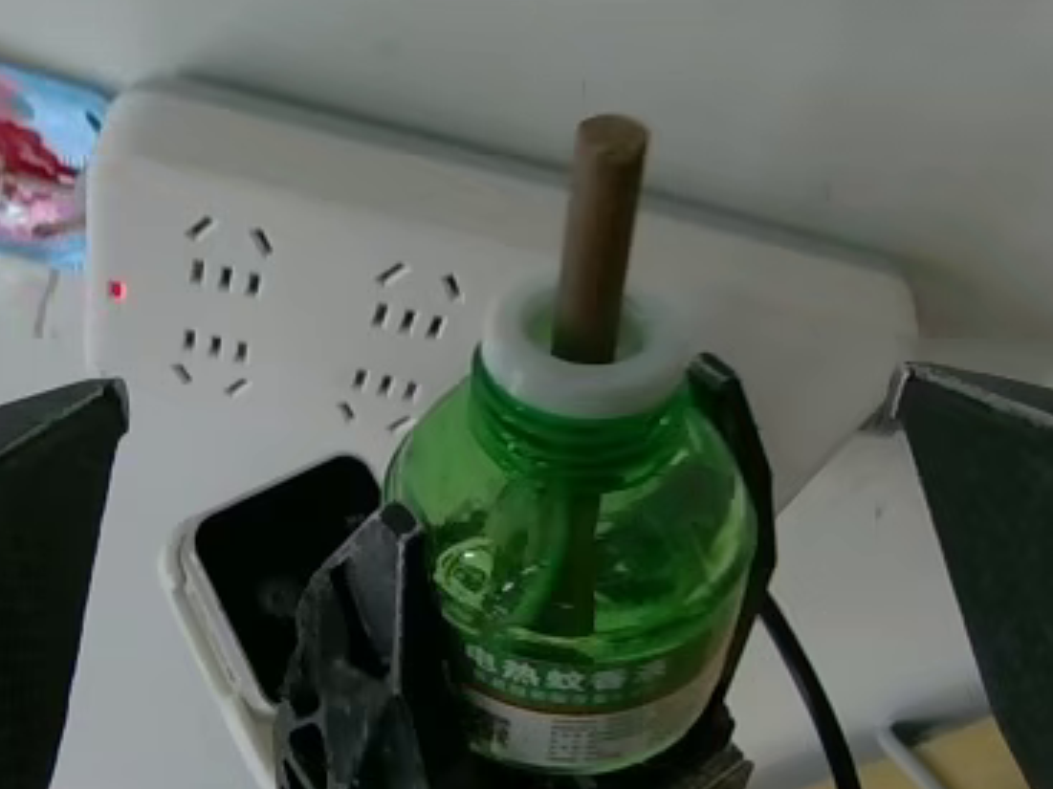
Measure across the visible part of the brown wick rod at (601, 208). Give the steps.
Real size ≈ 2.1 cm
Endpoints: (578, 363), (616, 116)
Size in pixels = √((616 - 578)² + (363 - 116)²) = 250 px
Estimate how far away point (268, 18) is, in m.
0.227
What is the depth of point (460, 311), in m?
0.244
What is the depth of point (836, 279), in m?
0.240
